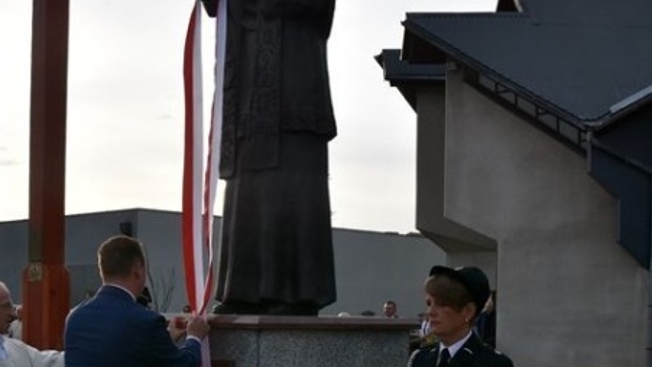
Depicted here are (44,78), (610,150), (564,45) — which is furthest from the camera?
(564,45)

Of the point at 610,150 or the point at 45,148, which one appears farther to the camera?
the point at 610,150

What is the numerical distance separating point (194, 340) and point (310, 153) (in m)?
1.48

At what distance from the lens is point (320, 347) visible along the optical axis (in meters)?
6.05

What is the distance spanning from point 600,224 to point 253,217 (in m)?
23.5

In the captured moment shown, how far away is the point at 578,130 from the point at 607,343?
5.14 metres

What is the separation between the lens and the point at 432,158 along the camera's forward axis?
3510 centimetres

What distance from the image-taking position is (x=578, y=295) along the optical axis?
95.1 ft

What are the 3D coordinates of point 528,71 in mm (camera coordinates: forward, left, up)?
(30959, -5168, 2871)

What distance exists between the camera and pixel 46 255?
719 centimetres

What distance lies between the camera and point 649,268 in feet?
90.0

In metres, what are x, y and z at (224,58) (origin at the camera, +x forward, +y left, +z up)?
(6.74, 0.59, 0.72)

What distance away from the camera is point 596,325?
2869 centimetres

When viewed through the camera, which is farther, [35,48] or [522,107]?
[522,107]

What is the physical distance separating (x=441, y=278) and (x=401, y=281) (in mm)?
41960

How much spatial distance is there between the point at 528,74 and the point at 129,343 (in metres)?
26.5

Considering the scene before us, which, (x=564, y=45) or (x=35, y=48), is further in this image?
(x=564, y=45)

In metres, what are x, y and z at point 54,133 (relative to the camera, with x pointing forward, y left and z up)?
(7.20, 1.71, 0.32)

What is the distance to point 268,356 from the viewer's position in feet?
19.3

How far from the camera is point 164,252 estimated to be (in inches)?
1485

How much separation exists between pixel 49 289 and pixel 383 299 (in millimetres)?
39263

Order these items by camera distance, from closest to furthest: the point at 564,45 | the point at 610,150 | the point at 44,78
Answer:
the point at 44,78
the point at 610,150
the point at 564,45

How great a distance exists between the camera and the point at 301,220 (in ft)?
21.7
